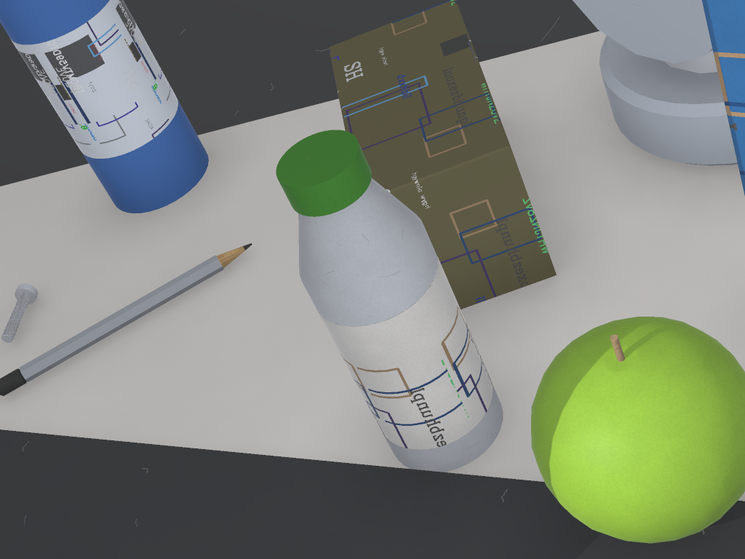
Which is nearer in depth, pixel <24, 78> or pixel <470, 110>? pixel <470, 110>
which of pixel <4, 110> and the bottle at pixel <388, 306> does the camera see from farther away pixel <4, 110>
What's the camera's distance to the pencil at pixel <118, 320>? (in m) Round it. 0.65 m
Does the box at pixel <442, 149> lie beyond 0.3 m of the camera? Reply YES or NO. YES
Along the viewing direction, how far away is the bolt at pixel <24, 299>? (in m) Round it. 0.69 m
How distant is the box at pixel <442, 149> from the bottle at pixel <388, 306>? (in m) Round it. 0.11 m
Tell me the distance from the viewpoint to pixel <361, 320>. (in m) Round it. 0.46 m
